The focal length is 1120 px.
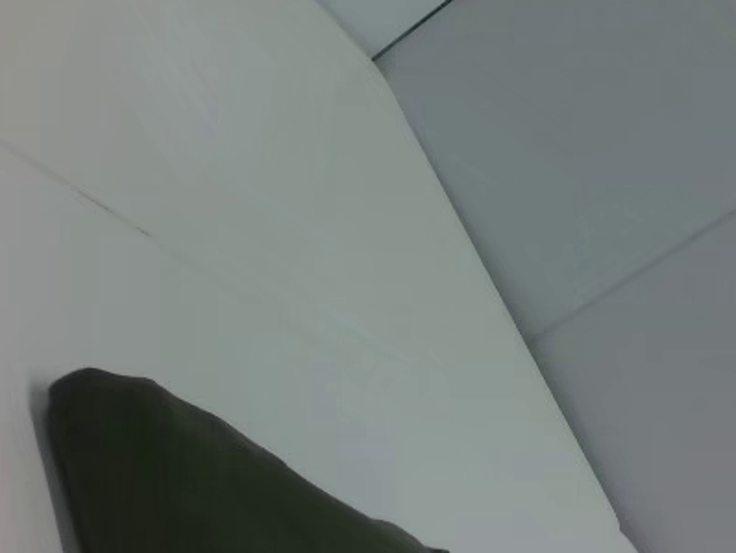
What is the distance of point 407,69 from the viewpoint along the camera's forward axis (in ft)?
3.96

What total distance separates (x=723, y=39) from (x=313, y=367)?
0.67 meters

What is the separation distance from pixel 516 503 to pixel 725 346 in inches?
13.48

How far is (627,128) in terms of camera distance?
105.5cm

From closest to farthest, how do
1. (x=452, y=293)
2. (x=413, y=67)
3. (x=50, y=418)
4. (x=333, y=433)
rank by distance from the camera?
(x=50, y=418)
(x=333, y=433)
(x=452, y=293)
(x=413, y=67)

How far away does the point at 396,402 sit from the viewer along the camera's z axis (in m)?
0.59

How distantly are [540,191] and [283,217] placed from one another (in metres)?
0.51

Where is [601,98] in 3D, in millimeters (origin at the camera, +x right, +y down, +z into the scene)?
(221, -168, 1079)

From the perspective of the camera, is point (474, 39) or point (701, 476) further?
point (474, 39)

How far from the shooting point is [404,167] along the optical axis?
1.02 metres

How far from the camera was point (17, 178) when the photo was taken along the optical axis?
1.246 ft

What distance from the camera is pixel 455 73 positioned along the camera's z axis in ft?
3.85

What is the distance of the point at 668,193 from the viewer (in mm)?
1012

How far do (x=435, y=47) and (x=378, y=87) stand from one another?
0.299 feet

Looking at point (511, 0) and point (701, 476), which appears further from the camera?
point (511, 0)

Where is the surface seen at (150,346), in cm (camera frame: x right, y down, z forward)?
(-7.5, 2.4, 38.8)

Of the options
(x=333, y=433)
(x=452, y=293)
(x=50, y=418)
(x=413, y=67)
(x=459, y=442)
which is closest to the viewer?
(x=50, y=418)

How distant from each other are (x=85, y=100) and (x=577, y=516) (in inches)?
18.67

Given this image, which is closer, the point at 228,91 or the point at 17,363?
the point at 17,363

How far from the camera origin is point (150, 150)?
1.651 feet

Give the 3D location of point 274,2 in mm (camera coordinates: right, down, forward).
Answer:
(-79, -231, 951)

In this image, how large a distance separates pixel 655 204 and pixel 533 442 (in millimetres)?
306

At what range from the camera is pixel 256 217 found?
1.892 feet
